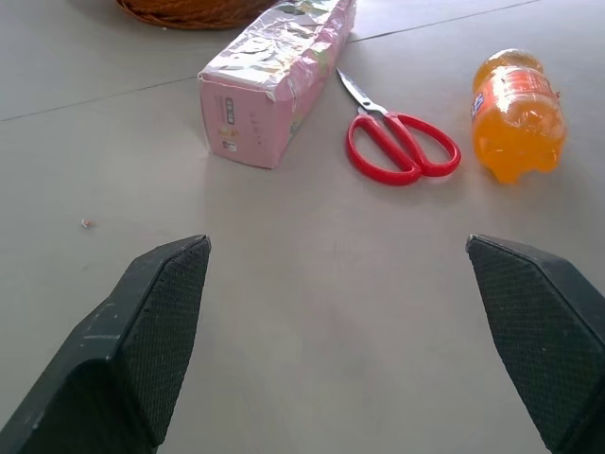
Pixel (564, 410) lies at roughly 2.5 inches from the camera.
Pixel (86, 205) sits 8.4 inches from the camera.
Seen from the camera, pixel (518, 318) lies at a depth of 3.1 inches.
